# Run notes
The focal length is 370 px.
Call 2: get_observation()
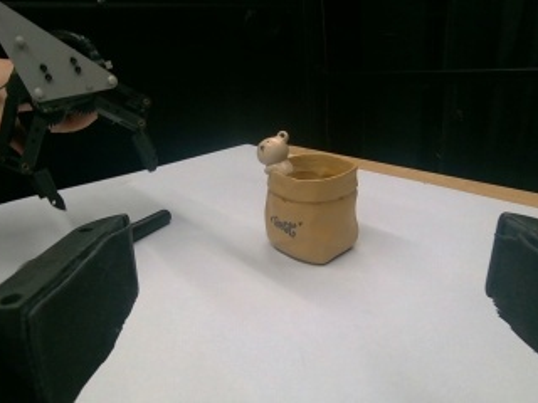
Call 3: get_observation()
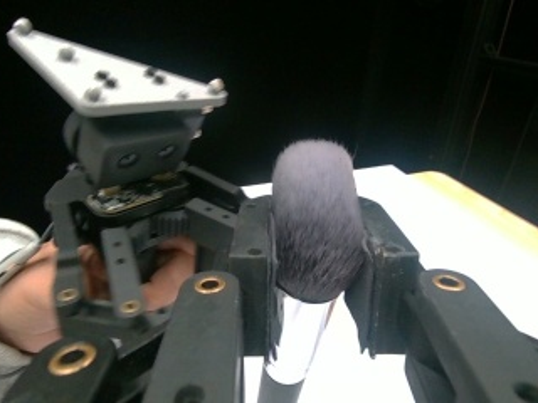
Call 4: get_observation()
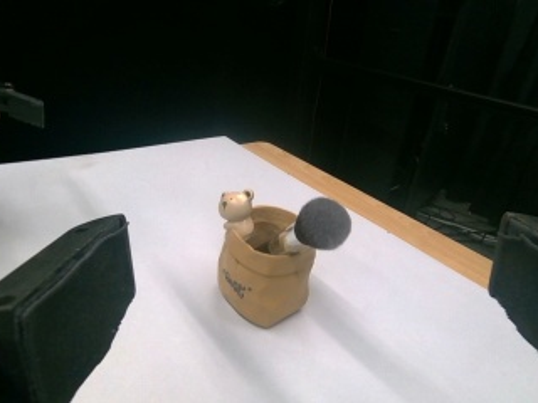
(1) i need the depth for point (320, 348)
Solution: 11.7 inches.
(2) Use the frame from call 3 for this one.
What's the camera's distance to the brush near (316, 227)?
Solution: 3.2 inches.
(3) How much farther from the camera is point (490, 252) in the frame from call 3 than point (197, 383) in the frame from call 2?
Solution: 7.9 inches.
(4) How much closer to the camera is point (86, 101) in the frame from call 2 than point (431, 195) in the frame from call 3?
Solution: 7.6 inches.
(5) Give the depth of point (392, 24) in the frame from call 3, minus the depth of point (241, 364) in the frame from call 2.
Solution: 36.3 inches.
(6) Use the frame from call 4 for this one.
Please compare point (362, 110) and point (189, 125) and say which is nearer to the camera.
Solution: Point (189, 125).
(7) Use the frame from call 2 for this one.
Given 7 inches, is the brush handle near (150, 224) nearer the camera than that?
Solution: No.
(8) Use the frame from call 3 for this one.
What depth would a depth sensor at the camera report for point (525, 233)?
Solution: 18.5 inches.
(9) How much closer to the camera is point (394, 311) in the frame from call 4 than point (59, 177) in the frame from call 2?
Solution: 28.9 inches.
